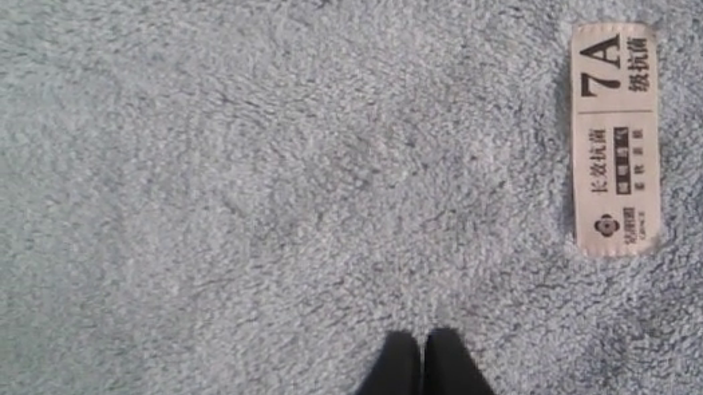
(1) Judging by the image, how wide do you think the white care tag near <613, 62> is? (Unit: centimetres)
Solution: Best guess: 2.0 centimetres.
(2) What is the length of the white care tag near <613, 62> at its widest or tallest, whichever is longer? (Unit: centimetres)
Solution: I'd put the white care tag near <613, 62> at 5.8 centimetres.
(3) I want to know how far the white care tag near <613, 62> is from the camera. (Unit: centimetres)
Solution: Looks like 16.6 centimetres.
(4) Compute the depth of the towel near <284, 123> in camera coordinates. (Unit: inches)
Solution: It's roughly 6.8 inches from the lens.
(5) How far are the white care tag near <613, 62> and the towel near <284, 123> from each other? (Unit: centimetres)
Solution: Straight line: 8.6 centimetres.
